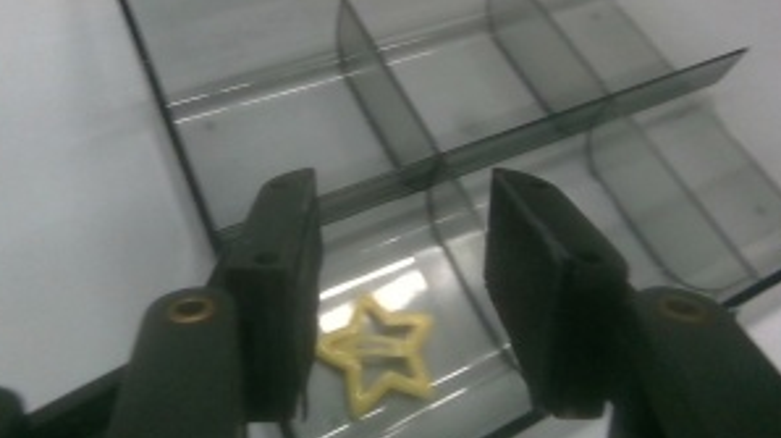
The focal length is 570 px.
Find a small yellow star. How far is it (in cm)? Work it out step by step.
Pixel: (378, 350)
Endpoints: (374, 297), (374, 405)
Span in pixels = 405 - 297 = 108 px
True span ~ 2.6 cm
Distance = focal length * true span / span in pixels = 570 * 2.6 / 108 = 13.7 cm
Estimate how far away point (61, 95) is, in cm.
16.9
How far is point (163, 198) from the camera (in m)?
0.157
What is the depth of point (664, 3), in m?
0.205
